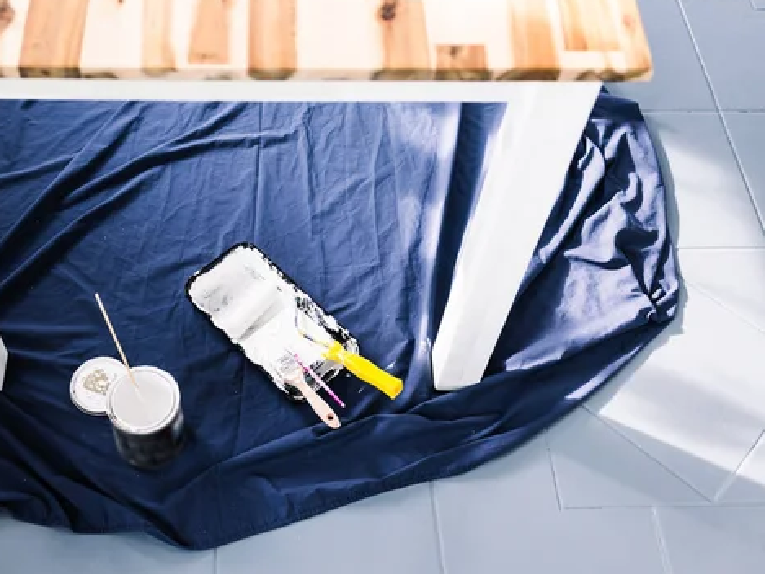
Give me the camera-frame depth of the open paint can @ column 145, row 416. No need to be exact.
2.4 meters.

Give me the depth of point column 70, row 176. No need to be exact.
2.7 meters.

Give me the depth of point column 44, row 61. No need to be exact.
1.9 meters.

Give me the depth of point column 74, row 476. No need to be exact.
2.4 meters.

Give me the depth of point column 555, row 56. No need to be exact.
1.9 meters.

